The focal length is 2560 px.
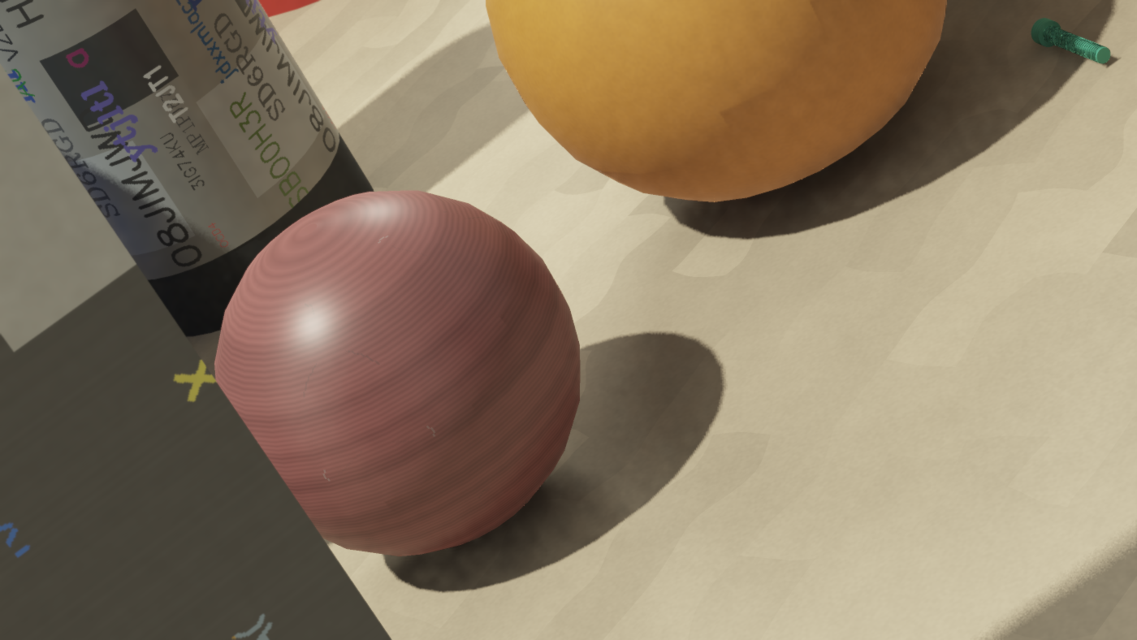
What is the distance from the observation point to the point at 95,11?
18.73 inches

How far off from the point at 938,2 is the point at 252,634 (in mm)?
234

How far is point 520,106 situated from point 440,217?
0.488ft

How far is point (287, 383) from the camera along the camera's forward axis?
14.71 inches

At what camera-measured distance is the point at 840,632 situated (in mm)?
343

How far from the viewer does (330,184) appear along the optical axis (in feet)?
1.678

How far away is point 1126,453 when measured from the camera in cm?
34.5

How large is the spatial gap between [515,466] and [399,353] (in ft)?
0.087

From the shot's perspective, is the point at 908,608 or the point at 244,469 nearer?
the point at 244,469

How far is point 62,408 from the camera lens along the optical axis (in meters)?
0.211

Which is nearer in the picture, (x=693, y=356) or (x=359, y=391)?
(x=359, y=391)

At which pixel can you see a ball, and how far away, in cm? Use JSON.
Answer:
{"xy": [403, 369], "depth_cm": 37.0}

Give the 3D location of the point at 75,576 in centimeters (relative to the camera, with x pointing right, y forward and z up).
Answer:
(-4.2, 21.6, -2.2)

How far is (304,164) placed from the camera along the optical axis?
50.6 centimetres

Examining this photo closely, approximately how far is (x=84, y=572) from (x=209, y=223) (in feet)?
0.939

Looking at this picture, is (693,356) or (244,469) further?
(693,356)

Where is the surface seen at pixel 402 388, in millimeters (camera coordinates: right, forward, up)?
(-24, 370, -10)

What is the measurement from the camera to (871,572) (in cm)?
35.0
